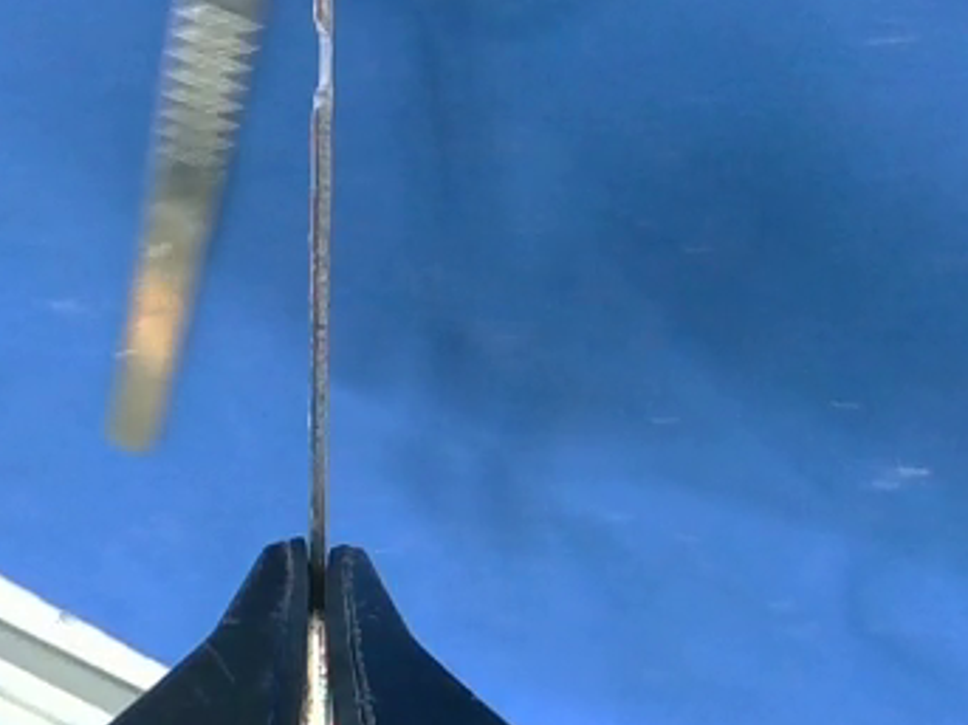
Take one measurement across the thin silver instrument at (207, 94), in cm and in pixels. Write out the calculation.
True span ≈ 1.2 cm
Opposite edges: (162, 84), (245, 103)
Span in the image = √((245 − 162)² + (103 − 84)²) = 85 px
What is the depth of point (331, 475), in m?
0.183
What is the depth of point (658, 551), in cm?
17.0
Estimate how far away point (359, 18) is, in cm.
13.2
